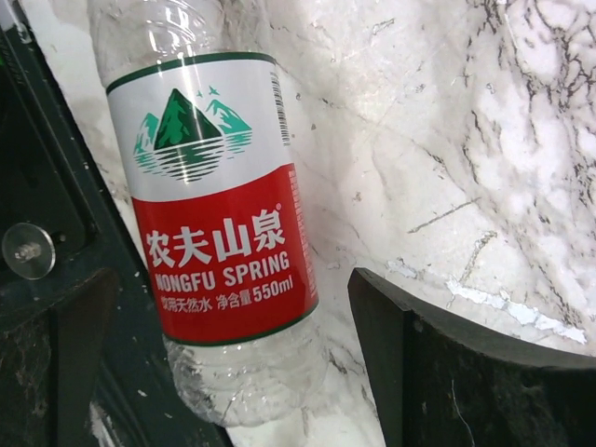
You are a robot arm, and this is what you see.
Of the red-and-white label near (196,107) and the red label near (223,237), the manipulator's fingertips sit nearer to the red label.
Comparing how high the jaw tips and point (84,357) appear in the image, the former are higher.
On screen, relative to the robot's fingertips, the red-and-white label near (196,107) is higher.
